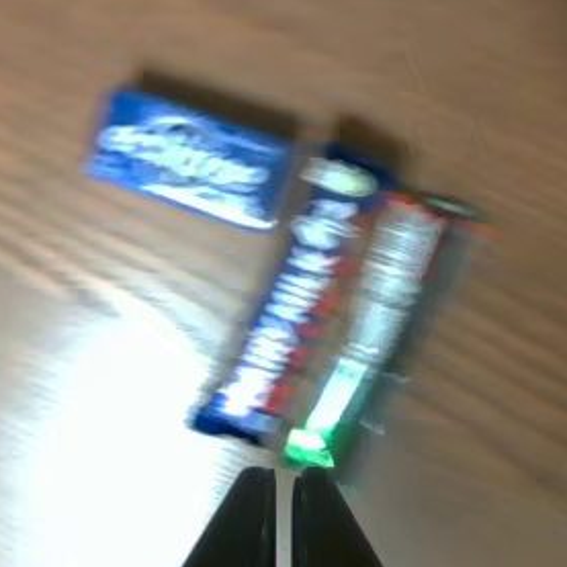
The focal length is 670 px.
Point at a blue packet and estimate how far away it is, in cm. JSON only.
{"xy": [244, 410], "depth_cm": 28.8}
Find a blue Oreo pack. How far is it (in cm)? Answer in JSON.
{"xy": [177, 154], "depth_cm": 26.7}
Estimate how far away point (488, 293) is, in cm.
28.7
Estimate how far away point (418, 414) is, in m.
0.300
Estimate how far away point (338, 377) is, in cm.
29.4
